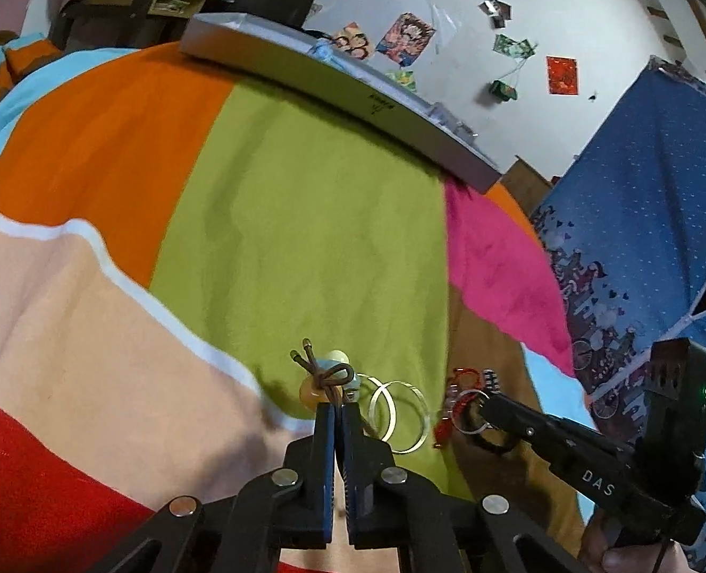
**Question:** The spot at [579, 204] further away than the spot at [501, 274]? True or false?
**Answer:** True

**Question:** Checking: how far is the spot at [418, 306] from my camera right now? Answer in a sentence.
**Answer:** From the viewpoint of this photo, the spot at [418, 306] is 23.7 cm away.

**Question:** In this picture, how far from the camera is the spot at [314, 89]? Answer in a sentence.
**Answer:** Looking through the camera, the spot at [314, 89] is about 23.8 cm away.

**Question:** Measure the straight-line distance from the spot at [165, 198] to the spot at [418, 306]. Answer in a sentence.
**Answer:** Between the spot at [165, 198] and the spot at [418, 306], the distance is 18.3 cm.

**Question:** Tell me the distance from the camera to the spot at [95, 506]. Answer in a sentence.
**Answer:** The camera sees the spot at [95, 506] at a depth of 6.1 cm.

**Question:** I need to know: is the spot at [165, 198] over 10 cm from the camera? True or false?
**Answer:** True

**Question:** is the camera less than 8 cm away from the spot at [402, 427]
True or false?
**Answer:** False

